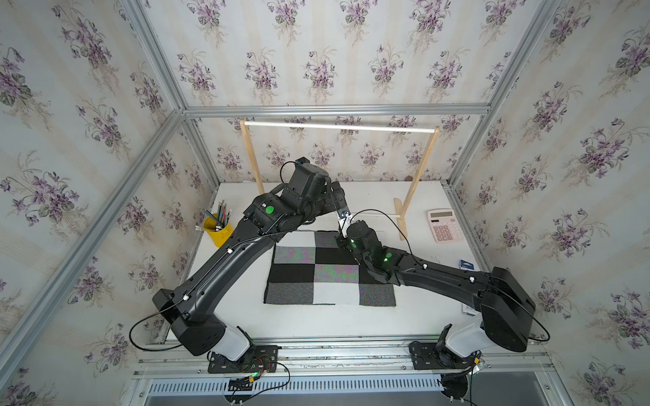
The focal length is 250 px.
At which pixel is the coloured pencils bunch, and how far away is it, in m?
(220, 222), 0.957 m
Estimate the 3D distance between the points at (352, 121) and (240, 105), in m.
0.458
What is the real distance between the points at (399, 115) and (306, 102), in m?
0.386
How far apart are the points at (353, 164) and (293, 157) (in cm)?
29.9
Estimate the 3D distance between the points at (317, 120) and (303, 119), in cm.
5.7
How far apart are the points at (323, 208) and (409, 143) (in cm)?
71.3
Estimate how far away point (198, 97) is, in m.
0.947
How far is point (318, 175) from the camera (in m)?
0.473
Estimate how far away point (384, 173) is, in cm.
124.7
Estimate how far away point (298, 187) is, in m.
0.471
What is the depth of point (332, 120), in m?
1.040
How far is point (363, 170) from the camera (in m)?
1.231
